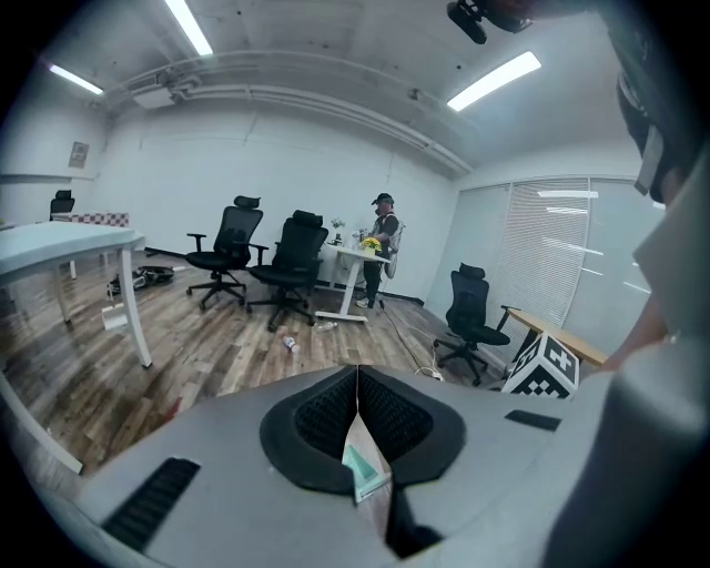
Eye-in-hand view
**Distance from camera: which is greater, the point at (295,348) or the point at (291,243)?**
the point at (291,243)

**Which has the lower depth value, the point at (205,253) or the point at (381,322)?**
the point at (205,253)

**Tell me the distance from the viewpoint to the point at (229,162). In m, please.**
approximately 1.91 m

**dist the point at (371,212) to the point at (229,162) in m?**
approximately 2.47 m

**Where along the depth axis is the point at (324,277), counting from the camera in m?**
approximately 2.81 m

